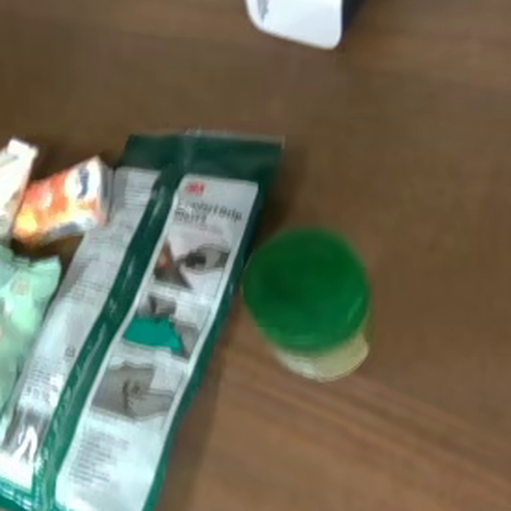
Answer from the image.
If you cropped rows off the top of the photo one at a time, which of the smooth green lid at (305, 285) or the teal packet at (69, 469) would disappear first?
the smooth green lid

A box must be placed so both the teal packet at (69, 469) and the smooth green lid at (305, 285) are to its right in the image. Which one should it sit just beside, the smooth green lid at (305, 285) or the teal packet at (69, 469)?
the teal packet

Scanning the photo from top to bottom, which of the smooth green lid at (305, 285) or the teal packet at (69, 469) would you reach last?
the teal packet

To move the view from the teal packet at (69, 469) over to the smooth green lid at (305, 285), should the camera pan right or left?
right

